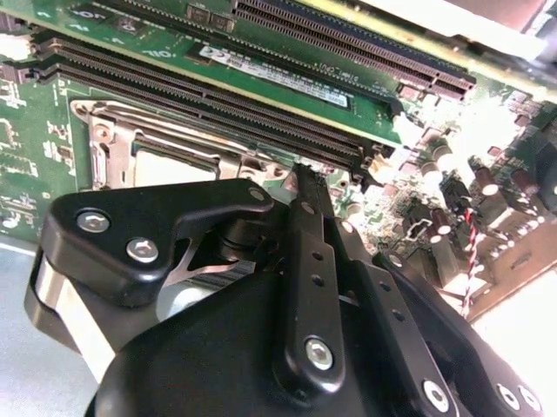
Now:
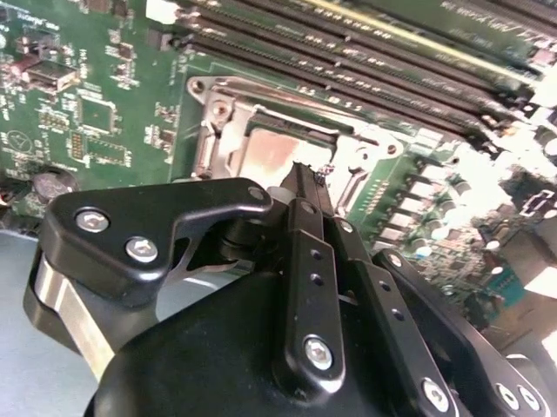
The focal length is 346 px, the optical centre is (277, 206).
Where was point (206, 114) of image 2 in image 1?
[92, 135]
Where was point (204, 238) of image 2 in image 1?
on the gripper
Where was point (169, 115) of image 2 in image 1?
[62, 133]
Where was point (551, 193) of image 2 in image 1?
[429, 222]
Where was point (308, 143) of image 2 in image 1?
[192, 165]
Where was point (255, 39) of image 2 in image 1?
[120, 70]
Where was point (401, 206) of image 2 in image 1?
hidden
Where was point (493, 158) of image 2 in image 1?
[362, 190]
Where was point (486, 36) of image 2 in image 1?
[351, 71]
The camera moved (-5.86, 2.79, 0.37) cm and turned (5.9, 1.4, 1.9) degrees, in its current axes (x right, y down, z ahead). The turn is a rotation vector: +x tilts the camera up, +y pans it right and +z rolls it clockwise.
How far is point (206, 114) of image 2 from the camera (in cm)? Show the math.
Same point in image 1: (92, 135)
Lens distortion: small
Without the rotation = (92, 135) rotated by (-5.9, -1.4, -1.9) degrees = (82, 177)
Disparity in x = 82 - 206 = -124 px
Pixels from centre = 82 - 277 = -195 px
Depth = (focal length * move right - pixels from centre * move ahead) / disparity = (346 * (-5.86) - (-195) * 0.37) / (-124) = (-2027.56 - (-72.15)) / (-124) = -1955.41 / (-124) = 15.8 cm
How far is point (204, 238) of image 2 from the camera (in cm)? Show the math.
Same point in image 1: it moves with the camera, so can't triangulate
Estimated depth ~ 10.9 cm
